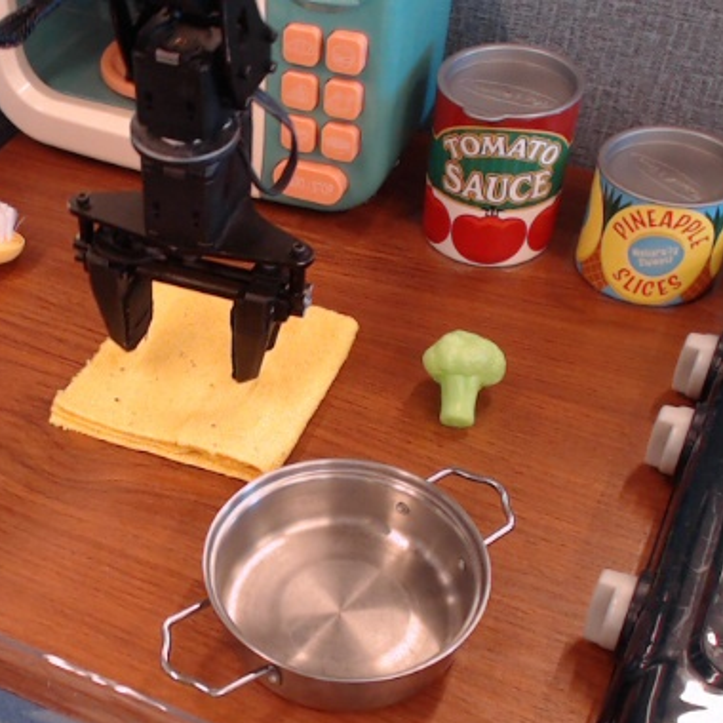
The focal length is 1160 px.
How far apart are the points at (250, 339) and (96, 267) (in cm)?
7.0
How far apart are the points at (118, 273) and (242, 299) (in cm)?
5.5
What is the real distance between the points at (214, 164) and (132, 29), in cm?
5.4
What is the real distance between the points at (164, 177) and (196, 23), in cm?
5.5
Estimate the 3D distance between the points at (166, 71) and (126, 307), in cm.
11.9
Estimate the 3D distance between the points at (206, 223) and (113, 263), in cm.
5.0
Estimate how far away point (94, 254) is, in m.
0.47
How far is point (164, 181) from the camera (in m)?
0.43
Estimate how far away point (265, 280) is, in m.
0.45
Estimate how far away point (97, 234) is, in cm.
47.1
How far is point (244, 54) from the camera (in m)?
0.40
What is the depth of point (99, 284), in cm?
47.9
